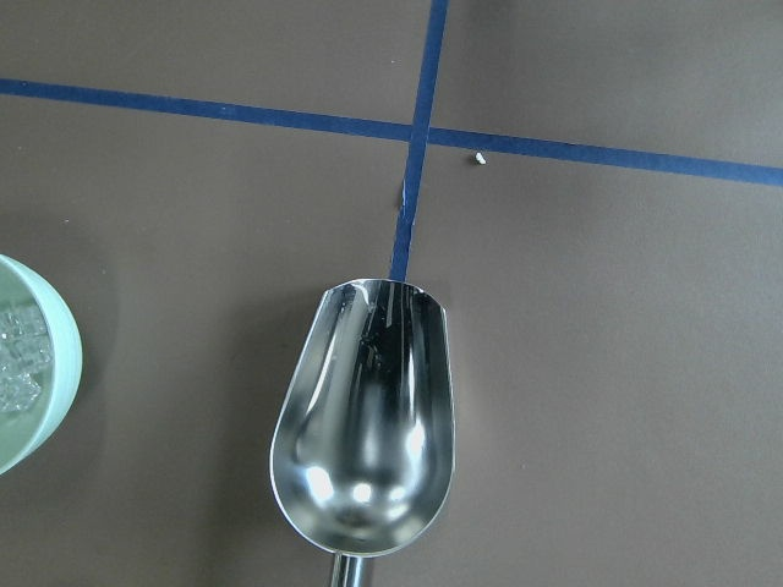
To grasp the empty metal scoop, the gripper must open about 0.095m.
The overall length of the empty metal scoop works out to 0.149m.
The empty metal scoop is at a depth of 0.313m.
